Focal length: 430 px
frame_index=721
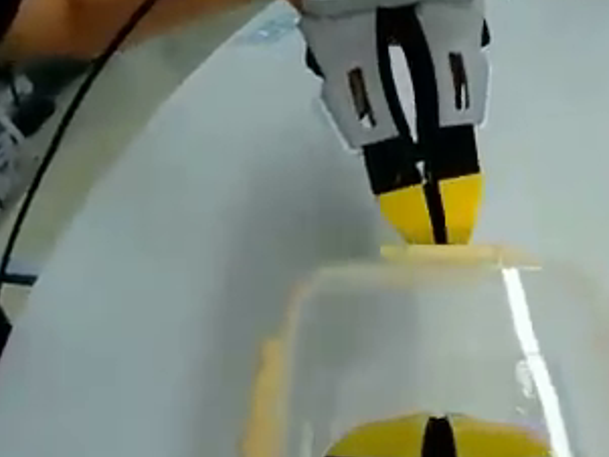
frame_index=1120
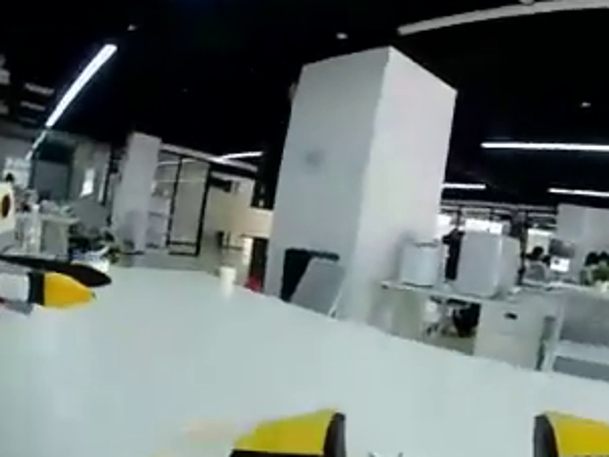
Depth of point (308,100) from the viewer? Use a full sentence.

The range from the camera to point (308,100) is 380.8 cm.

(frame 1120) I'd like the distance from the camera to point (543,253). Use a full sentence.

Looking through the camera, point (543,253) is about 450.5 cm away.

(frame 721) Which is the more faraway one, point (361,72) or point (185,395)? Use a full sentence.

Out of point (361,72) and point (185,395), the one further from the camera is point (185,395).

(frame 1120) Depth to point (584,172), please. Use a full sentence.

The distance between the lens and point (584,172) is 434.6 cm.

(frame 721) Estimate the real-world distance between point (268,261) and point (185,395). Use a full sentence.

The 3D distance between point (268,261) and point (185,395) comes to 11.1 cm.

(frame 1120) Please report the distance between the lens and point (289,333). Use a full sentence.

The distance between the lens and point (289,333) is 113.4 cm.

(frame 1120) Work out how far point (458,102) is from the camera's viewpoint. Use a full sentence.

Point (458,102) sits 425.3 cm from the camera.

